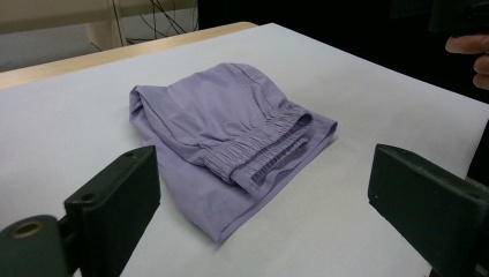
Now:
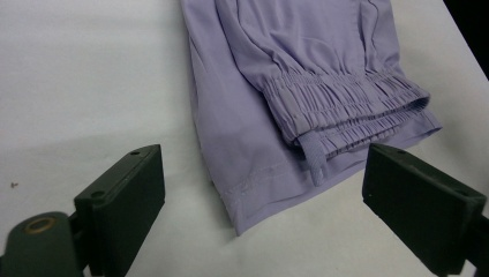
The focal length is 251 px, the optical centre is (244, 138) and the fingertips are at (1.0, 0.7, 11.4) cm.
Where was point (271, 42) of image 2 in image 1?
[199, 138]
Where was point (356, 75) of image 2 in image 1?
[259, 126]
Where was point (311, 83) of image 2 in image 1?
[229, 146]
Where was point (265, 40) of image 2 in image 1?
[194, 140]
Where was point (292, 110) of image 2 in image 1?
[220, 165]
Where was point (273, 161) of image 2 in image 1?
[223, 195]
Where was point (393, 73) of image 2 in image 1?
[284, 111]
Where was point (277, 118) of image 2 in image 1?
[216, 173]
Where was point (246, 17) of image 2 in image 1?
[180, 135]
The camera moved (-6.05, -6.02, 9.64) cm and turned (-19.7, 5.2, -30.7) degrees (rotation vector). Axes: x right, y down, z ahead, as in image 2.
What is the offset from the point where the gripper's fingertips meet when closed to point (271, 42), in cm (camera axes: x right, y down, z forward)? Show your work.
Same point in image 1: (199, 138)
Lens distortion: small
Without the rotation = (199, 138) rotated by (19.7, -5.2, 30.7) degrees = (203, 19)
Parallax in x = 203 − 271 = -68 px
Pixels from centre = 203 − 244 = -41 px
Depth = (focal length × move right − pixels from centre × move ahead) / parallax = (251 × (-6.05) − (-41) × 9.64) / (-68) = (-1518.55 − (-395.24)) / (-68) = -1123.31 / (-68) = 16.5 cm
Right of the camera = (x − centre x) × depth / focal length = (271 − 244) × 16.5 / 251 = 1.8 cm
Down from the camera = (y − centre y) × depth / focal length = (42 − 138) × 16.5 / 251 = -6.3 cm
From the fingertips = (right, down, depth) − fingertips = (1.8, -6.3, 16.5) − (1.0, 0.7, 11.4) = (0.8, -7.0, 5.1) cm
Between the fingers? no
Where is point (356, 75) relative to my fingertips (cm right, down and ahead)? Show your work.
Same point in image 1: (259, 126)
Lens distortion: small
Without the rotation = (259, 126) rotated by (19.7, -5.2, 30.7) degrees = (266, 43)
Parallax in x = 266 − 356 = -90 px
Pixels from centre = 266 − 244 = 22 px
Depth = (focal length × move right − pixels from centre × move ahead) / parallax = (251 × (-6.05) − 22 × 9.64) / (-90) = (-1518.55 − 212.08) / (-90) = -1730.63 / (-90) = 19.2 cm
Right of the camera ≈ 8.7 cm
Down from the camera ≈ -4.9 cm
From the fingertips = (right, down, depth) − fingertips = (8.7, -4.9, 19.2) − (1.0, 0.7, 11.4) = (7.7, -5.6, 7.8) cm
Between the fingers? no
